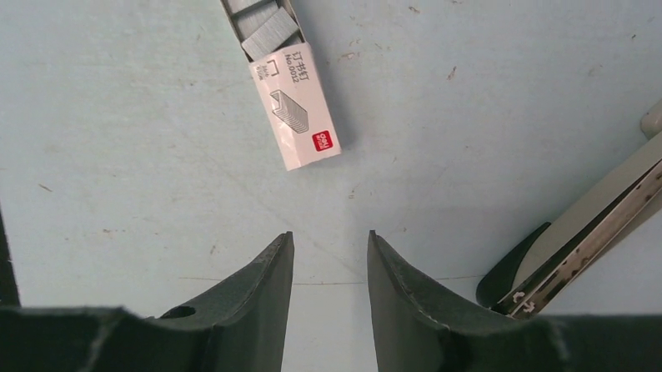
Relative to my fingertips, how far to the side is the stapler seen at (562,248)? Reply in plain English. Probably 12.4 cm to the right.
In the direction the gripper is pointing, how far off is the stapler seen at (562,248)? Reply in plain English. The stapler seen at (562,248) is 1.8 cm ahead.
